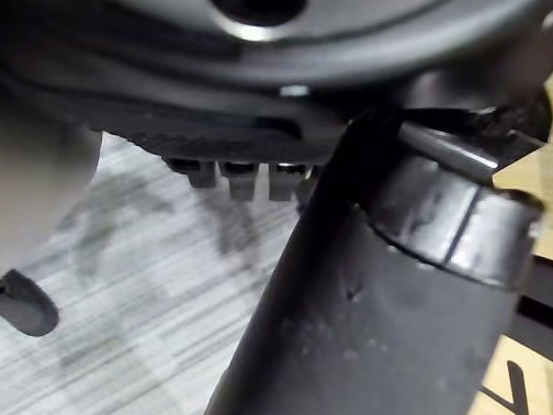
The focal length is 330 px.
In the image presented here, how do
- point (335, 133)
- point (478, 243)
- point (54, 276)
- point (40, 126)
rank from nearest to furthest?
point (478, 243)
point (335, 133)
point (40, 126)
point (54, 276)

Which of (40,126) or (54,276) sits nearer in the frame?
(40,126)

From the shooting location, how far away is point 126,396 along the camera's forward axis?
62.8 cm

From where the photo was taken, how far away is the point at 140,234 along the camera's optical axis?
581mm

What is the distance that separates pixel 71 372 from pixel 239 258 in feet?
1.223

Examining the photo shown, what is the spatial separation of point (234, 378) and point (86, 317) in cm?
64.6

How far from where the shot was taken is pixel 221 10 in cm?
4.3

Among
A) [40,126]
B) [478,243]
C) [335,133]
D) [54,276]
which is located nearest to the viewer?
[478,243]

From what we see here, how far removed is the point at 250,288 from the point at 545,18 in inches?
26.20

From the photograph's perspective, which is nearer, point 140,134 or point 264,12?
point 264,12

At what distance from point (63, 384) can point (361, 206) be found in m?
0.748

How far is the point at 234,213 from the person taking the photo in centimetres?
62.6

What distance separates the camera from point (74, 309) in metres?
0.565

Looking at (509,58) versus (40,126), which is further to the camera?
(40,126)

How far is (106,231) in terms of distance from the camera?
56.3 cm

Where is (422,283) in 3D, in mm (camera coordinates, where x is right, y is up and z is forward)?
(19, -10, 42)

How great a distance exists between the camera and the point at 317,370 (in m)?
0.042

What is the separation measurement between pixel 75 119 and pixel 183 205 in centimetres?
54.6

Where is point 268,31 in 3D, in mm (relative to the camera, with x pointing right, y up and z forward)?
(-1, 23, 45)

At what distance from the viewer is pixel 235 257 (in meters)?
0.647

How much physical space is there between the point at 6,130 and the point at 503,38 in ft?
0.353

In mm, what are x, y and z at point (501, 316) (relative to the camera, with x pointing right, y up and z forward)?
(31, -15, 44)

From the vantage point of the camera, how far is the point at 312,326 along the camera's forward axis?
44 mm
